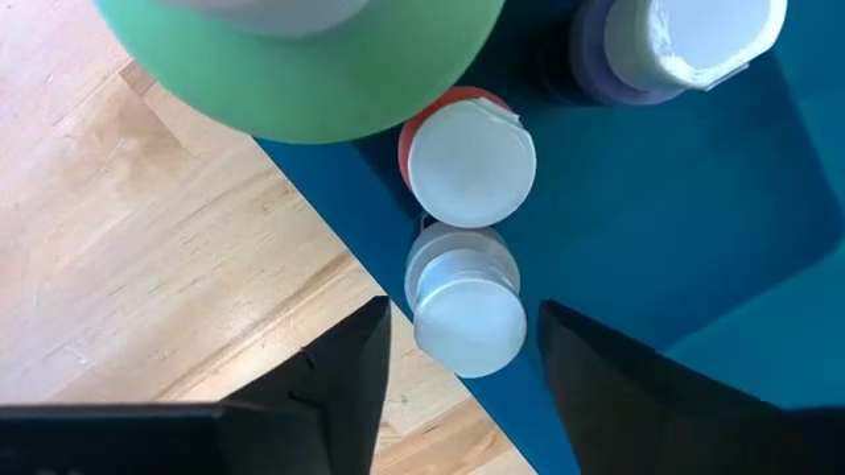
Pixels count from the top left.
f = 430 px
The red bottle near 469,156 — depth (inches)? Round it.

Roughly 3 inches from the viewpoint.

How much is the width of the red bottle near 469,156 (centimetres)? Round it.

Just about 3 centimetres.

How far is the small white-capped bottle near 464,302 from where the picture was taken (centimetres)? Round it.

It's about 10 centimetres away.

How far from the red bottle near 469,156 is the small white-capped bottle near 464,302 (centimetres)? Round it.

Around 3 centimetres, point to point.

